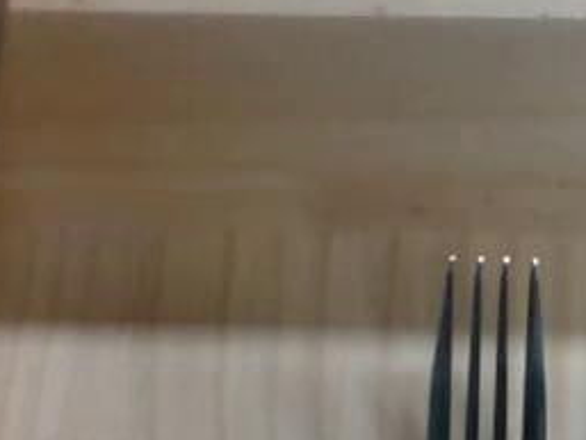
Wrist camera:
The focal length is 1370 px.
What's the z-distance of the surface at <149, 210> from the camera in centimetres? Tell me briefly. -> The surface at <149, 210> sits 34.8 centimetres from the camera.
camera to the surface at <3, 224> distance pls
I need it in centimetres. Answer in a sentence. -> The camera sees the surface at <3, 224> at a depth of 35.9 centimetres.
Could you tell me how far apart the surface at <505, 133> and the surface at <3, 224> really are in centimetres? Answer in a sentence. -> A straight line from the surface at <505, 133> to the surface at <3, 224> would be 13.4 centimetres long.
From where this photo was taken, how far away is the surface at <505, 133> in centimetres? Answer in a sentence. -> The estimated depth of the surface at <505, 133> from the camera is 29.8 centimetres.
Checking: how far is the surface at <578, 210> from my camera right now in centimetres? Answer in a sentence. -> Relative to the camera, the surface at <578, 210> sits at a depth of 32.6 centimetres.
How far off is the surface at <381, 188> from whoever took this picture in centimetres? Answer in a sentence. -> Seen from the camera, the surface at <381, 188> lies at a depth of 32.5 centimetres.
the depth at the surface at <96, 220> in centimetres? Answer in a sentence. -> Relative to the camera, the surface at <96, 220> sits at a depth of 35.6 centimetres.
